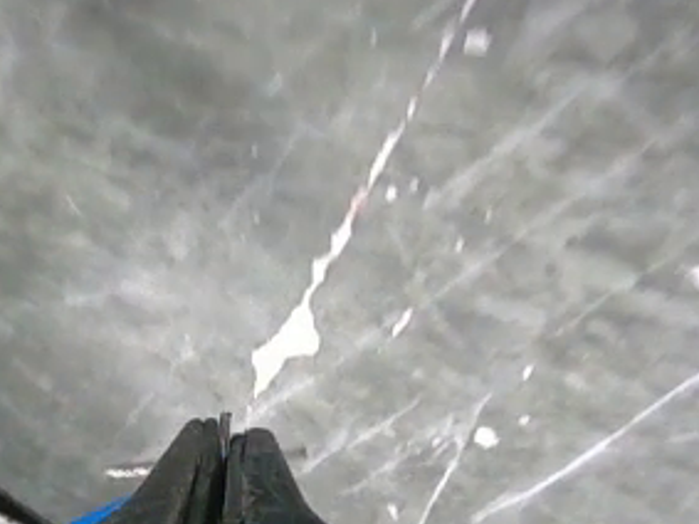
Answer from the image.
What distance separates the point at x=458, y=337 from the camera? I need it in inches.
about 14.2 in
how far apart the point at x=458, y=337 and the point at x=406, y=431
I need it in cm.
about 4.1 cm
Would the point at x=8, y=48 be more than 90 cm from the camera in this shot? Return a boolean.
false
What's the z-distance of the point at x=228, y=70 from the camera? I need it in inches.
about 14.5 in
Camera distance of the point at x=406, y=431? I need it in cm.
about 36.9 cm
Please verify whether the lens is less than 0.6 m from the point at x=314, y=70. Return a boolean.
true
